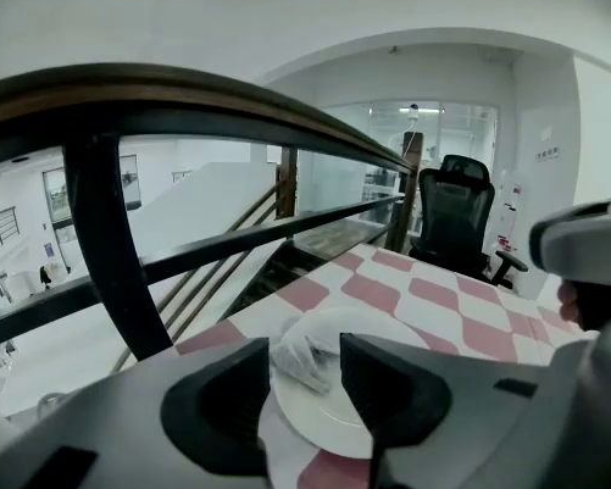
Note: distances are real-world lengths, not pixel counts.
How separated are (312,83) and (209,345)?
3174 millimetres

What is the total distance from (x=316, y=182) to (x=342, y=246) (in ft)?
7.644

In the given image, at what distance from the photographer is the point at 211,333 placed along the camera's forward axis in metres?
0.181

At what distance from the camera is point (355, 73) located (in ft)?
6.058

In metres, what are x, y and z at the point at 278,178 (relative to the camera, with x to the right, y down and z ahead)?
(-0.333, -0.821, 2.199)

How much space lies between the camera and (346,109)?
3247mm

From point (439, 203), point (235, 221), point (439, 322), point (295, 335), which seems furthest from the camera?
point (235, 221)

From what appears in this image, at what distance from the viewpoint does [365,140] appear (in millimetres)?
480

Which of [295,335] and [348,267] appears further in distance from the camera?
[348,267]

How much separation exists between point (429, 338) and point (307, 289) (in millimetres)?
175

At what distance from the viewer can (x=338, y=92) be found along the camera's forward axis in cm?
248.4

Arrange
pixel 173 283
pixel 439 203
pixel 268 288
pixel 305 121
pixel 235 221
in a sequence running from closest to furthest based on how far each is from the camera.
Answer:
1. pixel 305 121
2. pixel 439 203
3. pixel 173 283
4. pixel 235 221
5. pixel 268 288

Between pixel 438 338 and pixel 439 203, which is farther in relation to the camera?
pixel 439 203

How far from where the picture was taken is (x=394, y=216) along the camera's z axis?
1264mm

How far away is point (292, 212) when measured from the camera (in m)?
2.331

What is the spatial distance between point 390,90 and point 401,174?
2301 millimetres

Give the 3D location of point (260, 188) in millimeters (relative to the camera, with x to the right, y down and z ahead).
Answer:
(-513, -640, 2010)

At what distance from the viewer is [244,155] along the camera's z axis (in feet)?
9.097

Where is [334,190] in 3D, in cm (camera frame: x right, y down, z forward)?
(65.2, -119.4, 397.4)

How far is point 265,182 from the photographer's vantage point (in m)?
2.047

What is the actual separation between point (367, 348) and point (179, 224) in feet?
5.976

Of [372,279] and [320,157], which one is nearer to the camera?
[372,279]

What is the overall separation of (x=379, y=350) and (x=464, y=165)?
50.96 inches
